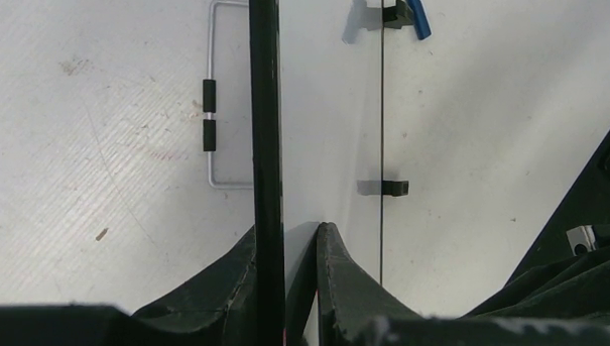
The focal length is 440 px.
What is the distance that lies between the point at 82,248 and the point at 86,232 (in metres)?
0.013

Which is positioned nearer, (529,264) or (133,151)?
(133,151)

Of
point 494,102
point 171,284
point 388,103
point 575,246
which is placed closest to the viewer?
point 575,246

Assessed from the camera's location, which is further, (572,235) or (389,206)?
(389,206)

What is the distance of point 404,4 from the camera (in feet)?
1.282

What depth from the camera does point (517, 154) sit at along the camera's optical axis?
447 mm

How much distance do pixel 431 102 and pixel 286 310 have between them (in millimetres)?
350

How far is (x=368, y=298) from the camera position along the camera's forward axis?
82mm

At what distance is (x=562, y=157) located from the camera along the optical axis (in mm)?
463

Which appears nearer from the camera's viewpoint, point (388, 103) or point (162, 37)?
point (162, 37)

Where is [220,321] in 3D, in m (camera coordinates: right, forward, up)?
(-0.013, 0.067, -0.023)

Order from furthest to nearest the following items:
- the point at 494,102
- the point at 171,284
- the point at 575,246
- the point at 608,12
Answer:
the point at 608,12, the point at 494,102, the point at 171,284, the point at 575,246

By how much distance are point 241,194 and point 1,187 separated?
0.177m

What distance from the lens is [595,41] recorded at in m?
0.465

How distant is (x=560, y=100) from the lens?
18.01 inches

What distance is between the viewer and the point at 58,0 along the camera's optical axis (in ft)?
1.062

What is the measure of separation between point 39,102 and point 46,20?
0.060m

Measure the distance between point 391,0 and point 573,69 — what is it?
221mm

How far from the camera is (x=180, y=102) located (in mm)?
352

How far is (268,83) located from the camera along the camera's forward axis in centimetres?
9.4

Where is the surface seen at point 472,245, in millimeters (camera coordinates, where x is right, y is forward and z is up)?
(170, 438, -74)

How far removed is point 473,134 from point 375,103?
114 millimetres

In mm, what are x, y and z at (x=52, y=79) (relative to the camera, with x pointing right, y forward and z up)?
(-187, 325, 70)
